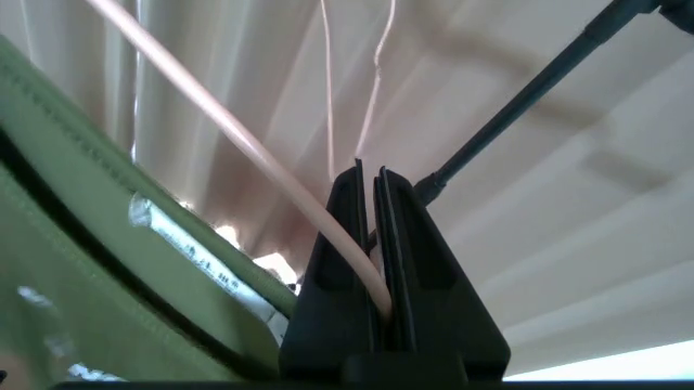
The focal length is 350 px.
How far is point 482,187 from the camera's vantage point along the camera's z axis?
2.428 ft

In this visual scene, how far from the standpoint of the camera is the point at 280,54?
0.636 metres

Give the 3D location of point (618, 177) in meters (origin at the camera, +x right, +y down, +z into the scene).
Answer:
(0.479, -0.032, 0.607)

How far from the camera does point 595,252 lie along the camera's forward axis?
0.718 metres

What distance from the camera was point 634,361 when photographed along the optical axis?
83.4cm

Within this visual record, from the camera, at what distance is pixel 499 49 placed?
513 millimetres

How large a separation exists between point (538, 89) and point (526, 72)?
0.789 ft

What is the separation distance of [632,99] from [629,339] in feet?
2.052

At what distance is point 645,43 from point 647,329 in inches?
26.07

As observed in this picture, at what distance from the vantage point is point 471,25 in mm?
498

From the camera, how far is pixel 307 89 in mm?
669

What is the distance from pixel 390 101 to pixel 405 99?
0.084 ft

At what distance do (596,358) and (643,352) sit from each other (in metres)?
0.119

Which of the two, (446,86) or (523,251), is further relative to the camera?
(523,251)

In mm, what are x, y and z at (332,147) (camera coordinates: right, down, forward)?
(-27, -102, 750)

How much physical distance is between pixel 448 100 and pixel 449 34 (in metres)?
0.113

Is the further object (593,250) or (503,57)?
(593,250)

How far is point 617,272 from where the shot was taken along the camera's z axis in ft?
2.365

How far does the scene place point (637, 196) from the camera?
2.021 ft

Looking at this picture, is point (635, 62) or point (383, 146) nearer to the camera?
point (635, 62)

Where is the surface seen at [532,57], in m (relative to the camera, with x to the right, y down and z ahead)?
(0.276, -0.203, 0.512)
